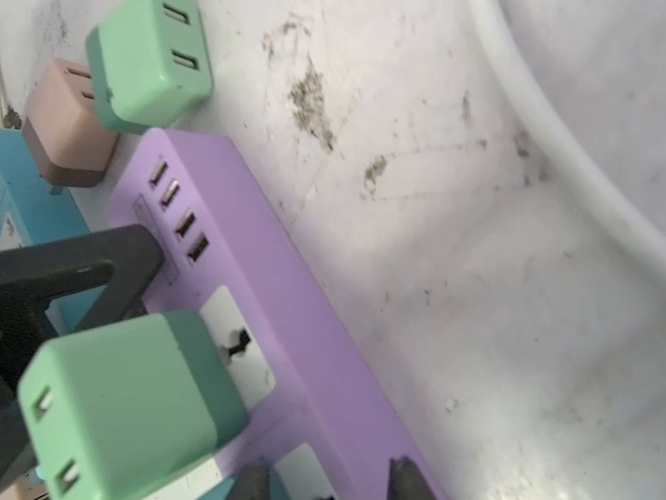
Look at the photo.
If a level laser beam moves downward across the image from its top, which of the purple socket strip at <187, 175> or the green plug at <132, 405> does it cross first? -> the purple socket strip
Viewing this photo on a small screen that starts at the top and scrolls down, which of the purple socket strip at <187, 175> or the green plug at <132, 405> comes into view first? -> the purple socket strip
